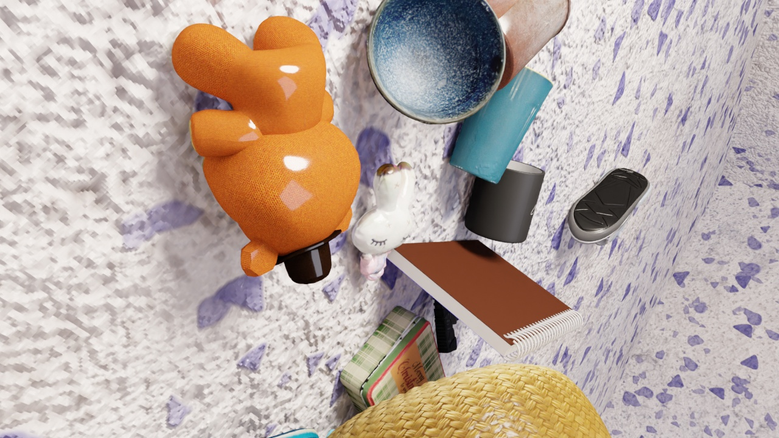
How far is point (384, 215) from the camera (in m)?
0.516
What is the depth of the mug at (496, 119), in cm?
60.9
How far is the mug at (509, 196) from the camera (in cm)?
69.8
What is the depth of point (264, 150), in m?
0.315
